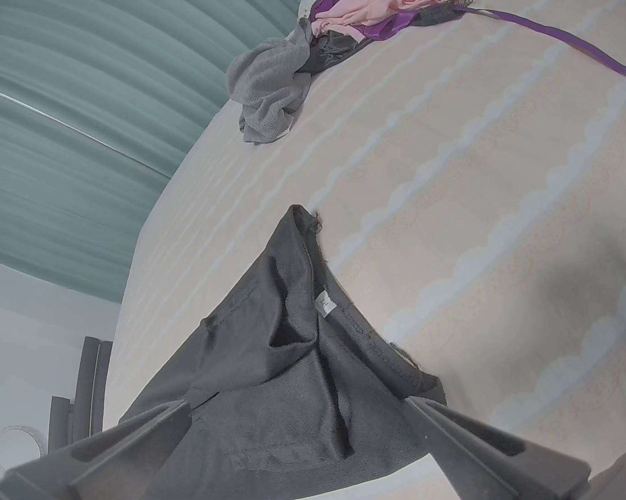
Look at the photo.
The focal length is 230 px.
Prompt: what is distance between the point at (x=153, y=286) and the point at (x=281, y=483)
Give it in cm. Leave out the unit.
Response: 61.8

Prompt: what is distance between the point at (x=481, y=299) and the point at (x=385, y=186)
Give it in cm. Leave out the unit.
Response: 11.6

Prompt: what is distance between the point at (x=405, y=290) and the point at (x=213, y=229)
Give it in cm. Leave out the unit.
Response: 34.1

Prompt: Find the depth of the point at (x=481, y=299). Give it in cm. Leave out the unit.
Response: 11.4

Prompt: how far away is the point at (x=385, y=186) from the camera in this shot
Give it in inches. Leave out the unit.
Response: 7.6

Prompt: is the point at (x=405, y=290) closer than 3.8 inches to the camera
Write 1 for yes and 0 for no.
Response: 0

